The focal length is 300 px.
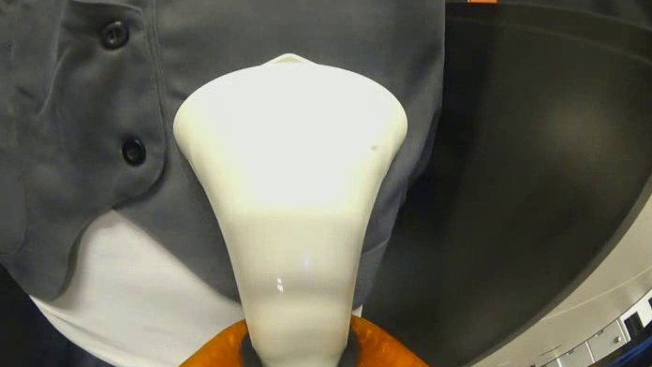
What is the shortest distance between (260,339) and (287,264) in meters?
0.037

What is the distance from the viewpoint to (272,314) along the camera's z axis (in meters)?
0.096

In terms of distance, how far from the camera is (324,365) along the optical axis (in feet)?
0.304

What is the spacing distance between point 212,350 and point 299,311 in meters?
0.042

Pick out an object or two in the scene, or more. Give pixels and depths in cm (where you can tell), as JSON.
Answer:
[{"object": "white garment", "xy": [134, 303]}, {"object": "cream garment steamer", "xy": [292, 219], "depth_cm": 10.2}]

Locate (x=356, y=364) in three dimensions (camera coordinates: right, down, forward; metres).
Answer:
(0.013, 0.075, 0.091)

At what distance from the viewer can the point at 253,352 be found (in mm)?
98

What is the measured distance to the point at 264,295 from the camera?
9.9 cm

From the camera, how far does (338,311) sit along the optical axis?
0.334ft

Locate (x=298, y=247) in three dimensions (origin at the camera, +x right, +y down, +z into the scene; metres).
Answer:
(-0.009, 0.025, 0.101)

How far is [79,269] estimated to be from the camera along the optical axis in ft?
0.510

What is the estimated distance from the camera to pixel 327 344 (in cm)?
9.6

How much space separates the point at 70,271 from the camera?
0.504ft
